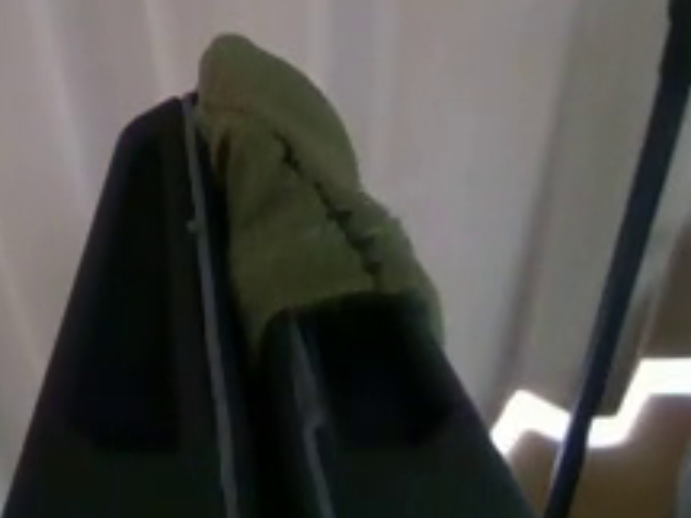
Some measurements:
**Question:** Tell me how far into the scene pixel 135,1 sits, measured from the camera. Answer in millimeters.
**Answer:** 736 millimeters, roughly.

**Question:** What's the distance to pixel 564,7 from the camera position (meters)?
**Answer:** Roughly 0.912 meters from the viewpoint.

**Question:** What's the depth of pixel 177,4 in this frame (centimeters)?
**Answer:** The camera is 75.5 centimeters from pixel 177,4.

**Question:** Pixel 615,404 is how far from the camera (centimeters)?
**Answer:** 138.7 centimeters, roughly.

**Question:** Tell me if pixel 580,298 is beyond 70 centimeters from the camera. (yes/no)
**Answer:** yes

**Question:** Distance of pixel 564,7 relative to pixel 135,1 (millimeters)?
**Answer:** Estimated: 378 millimeters.

